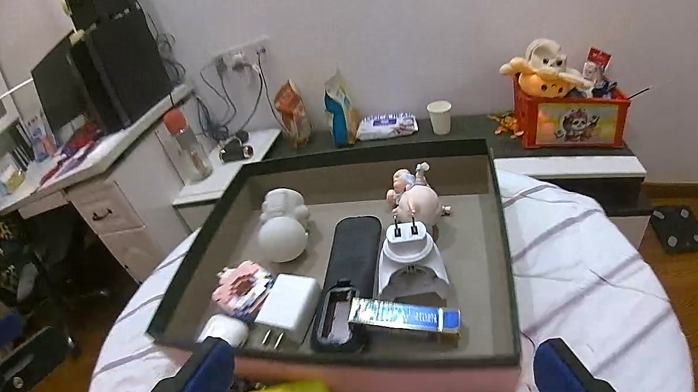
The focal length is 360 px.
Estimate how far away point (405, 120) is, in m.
1.136
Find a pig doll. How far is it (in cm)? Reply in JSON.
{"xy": [418, 199], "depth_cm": 30.7}
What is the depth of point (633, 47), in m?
0.861
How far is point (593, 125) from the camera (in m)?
0.862
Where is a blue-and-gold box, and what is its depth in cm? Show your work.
Location: (406, 315)
Opposite edges: (350, 311), (460, 323)
Size in pixels = √((460 - 350)² + (323 - 311)²) = 111 px
Actual size ≈ 7.8 cm
Distance = focal length · actual size / size in pixels = 360 · 7.8 / 111 = 25.3 cm
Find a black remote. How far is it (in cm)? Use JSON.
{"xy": [351, 272], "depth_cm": 30.2}
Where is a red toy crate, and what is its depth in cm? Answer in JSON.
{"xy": [572, 120], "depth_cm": 86.6}
